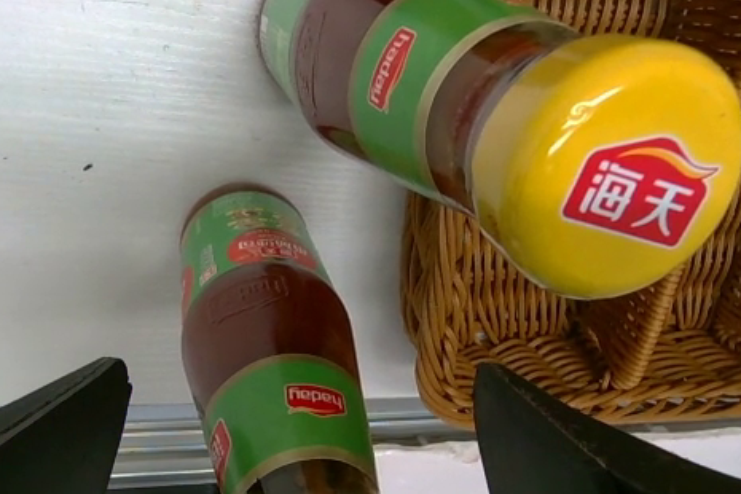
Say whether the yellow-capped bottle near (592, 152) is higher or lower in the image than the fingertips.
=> Higher.
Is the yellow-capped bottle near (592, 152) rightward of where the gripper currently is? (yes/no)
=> Yes.
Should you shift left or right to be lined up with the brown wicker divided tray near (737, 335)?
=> right
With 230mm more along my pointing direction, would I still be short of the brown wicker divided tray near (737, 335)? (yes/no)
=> No.
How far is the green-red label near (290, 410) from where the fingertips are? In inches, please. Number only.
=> 0.5
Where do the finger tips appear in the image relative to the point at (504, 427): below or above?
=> Above.
